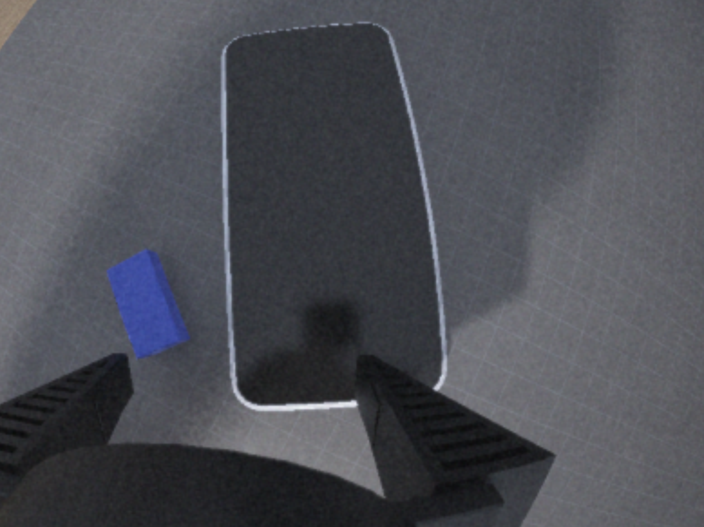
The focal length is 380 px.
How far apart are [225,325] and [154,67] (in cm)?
12.0

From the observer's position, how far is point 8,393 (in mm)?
114

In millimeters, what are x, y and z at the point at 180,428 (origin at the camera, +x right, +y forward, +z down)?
(-60, 119, 60)

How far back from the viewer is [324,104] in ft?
0.433

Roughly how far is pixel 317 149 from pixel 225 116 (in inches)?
1.48

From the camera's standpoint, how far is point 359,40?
13.8cm

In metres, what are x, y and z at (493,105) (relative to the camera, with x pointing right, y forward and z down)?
(0.061, 0.146, -0.064)

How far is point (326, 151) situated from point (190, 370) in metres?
0.091

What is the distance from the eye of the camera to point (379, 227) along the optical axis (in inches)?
4.96

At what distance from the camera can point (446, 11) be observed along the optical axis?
0.153m

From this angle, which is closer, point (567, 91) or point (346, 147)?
point (346, 147)

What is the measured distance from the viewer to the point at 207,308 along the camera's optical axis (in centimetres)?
12.7

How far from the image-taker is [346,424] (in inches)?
4.87

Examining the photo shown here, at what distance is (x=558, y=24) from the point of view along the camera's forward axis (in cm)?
15.8

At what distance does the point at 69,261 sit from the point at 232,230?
0.075 meters
